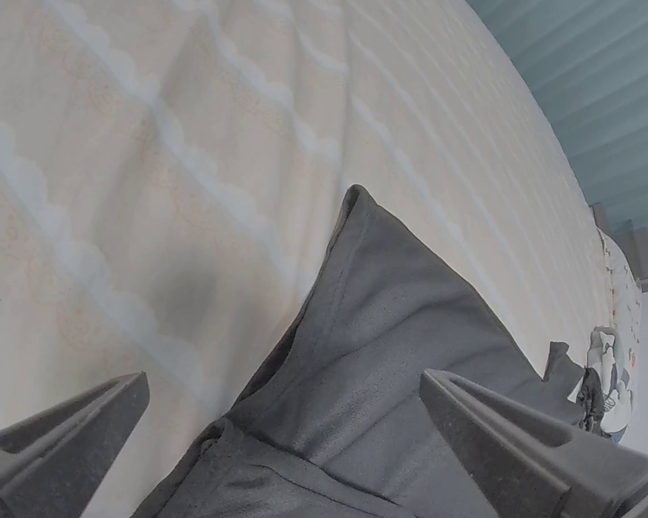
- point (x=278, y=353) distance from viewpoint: 149 millimetres
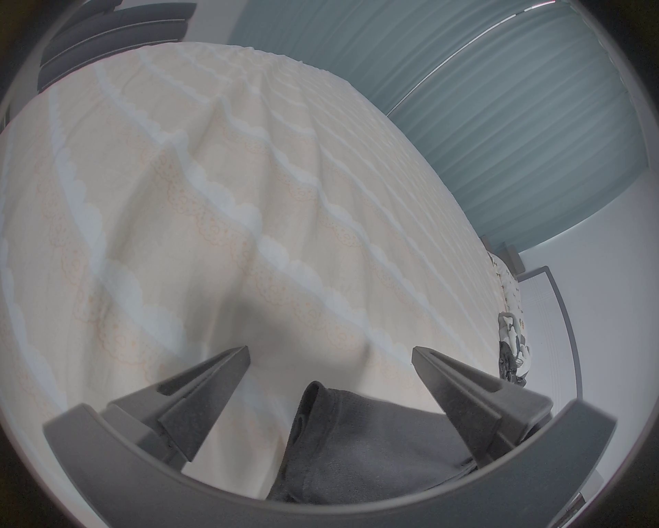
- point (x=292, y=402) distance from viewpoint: 82 millimetres
